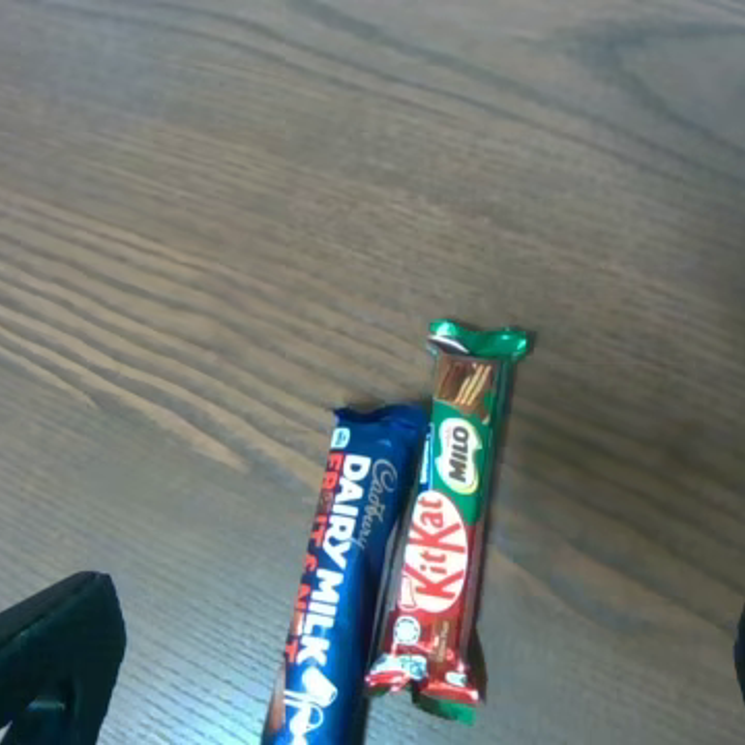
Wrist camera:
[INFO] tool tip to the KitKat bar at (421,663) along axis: 91 millimetres.
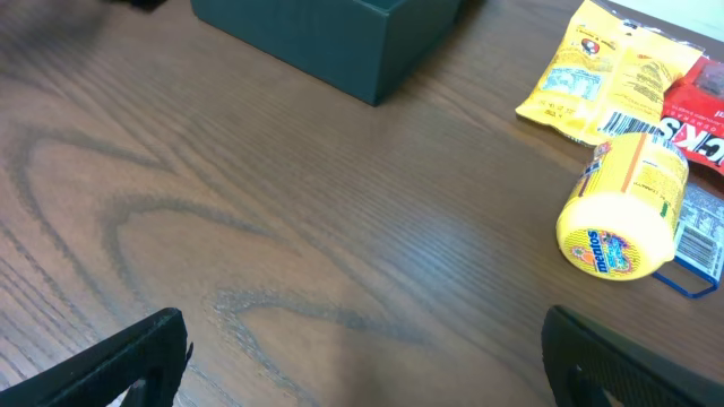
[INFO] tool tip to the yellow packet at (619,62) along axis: 270 millimetres.
